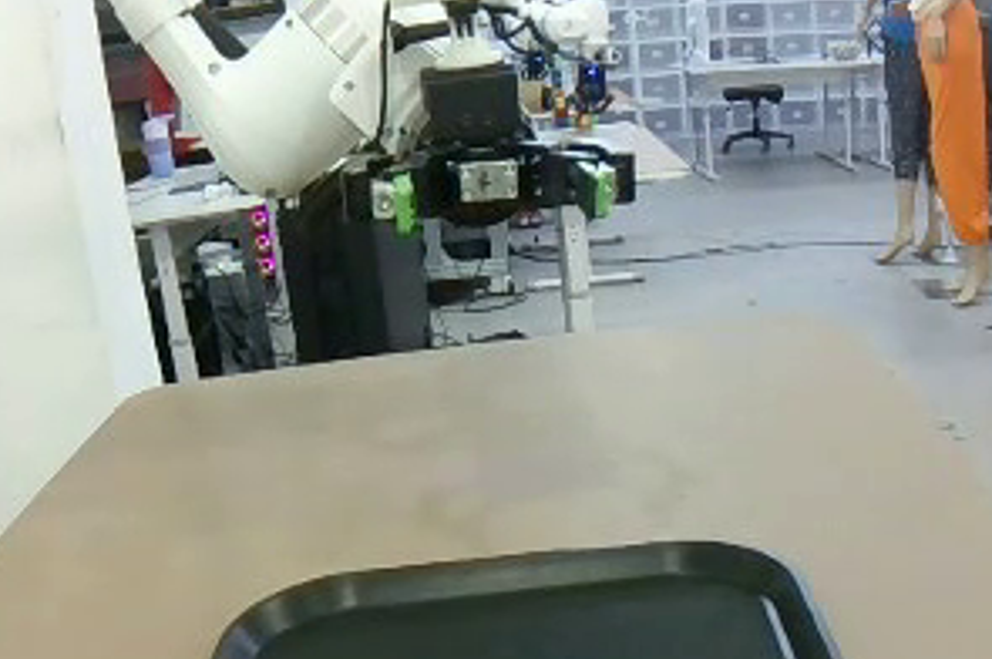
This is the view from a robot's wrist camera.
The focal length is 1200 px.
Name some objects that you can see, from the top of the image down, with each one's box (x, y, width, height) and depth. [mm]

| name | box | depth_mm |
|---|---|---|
| white desk | [686, 57, 198, 121] | 5720 |
| white desk | [128, 178, 138, 205] | 2811 |

